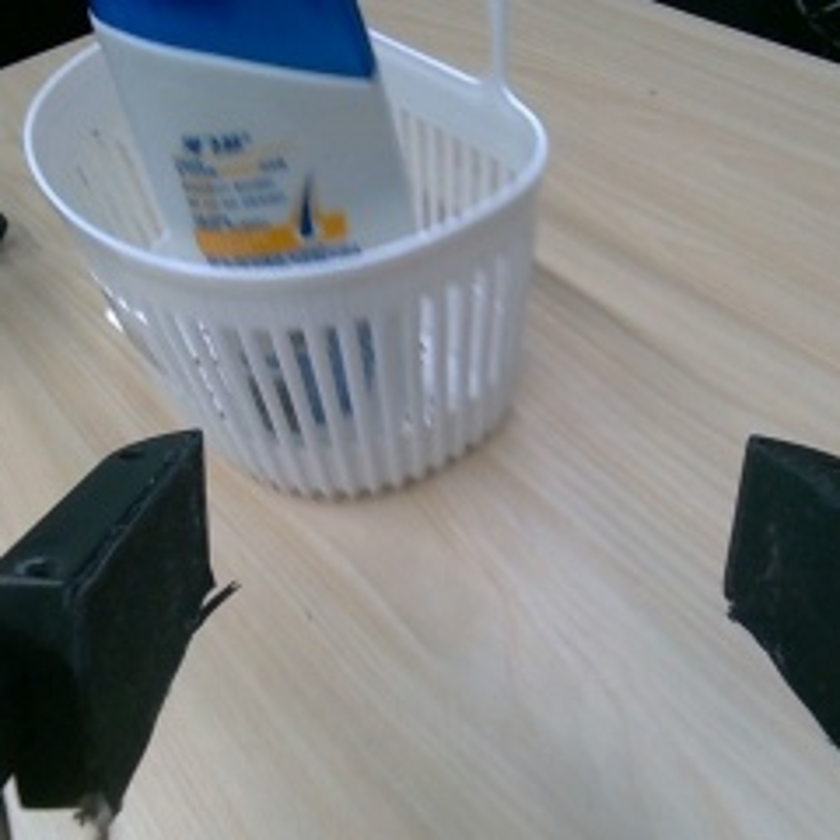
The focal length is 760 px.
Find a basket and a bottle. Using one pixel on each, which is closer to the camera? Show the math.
Basket: at (337, 362), depth ≈ 20.1 cm
Bottle: at (243, 75), depth ≈ 14.8 cm
Compare the depths: 14.8 < 20.1
Answer: bottle
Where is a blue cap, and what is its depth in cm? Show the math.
Pixel: (299, 43)
Edges: (138, 38), (365, 38)
Size in the image = 365 - 138 = 227 px
Real size ≈ 4.4 cm
Depth = focal length * real size / size in the image = 760 * 4.4 / 227 = 14.7 cm
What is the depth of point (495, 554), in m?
0.236
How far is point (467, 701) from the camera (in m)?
0.208
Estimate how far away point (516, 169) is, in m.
0.224
